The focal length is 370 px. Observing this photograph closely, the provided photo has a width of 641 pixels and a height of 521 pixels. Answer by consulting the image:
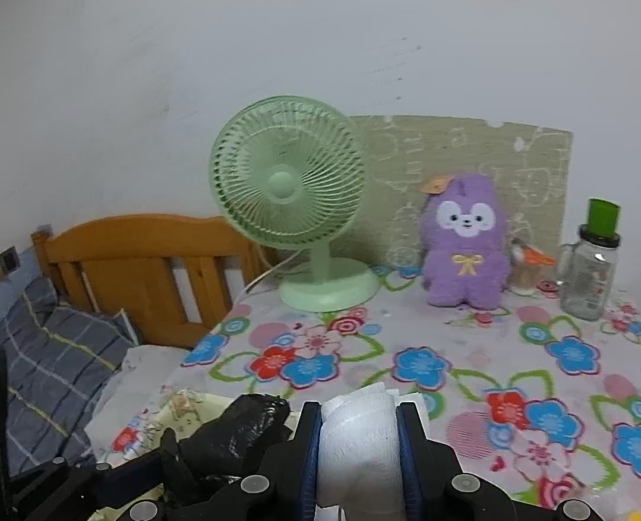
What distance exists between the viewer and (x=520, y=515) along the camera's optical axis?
2.19 inches

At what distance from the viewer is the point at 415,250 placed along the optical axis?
0.670 metres

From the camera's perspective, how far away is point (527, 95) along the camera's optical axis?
49.5 centimetres

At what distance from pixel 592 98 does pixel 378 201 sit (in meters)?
0.441

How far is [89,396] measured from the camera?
0.704m

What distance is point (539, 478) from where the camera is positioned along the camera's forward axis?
0.800ft

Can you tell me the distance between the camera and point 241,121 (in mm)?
437

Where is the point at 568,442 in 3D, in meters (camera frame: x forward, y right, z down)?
(0.273, 0.250, 0.175)

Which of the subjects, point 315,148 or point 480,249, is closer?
point 315,148

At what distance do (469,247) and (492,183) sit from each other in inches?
6.01

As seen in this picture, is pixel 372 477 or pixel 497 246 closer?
pixel 372 477

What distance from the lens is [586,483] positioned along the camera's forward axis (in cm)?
22.2

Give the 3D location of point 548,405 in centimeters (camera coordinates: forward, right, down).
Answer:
(32.4, 25.1, 15.3)

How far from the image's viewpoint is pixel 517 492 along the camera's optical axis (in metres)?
0.237

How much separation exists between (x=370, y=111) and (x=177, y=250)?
51.7 cm

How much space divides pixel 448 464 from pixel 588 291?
1.706ft

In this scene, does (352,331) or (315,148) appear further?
(352,331)

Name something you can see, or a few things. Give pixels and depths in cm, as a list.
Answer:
- white roll (361, 450): 9.4 cm
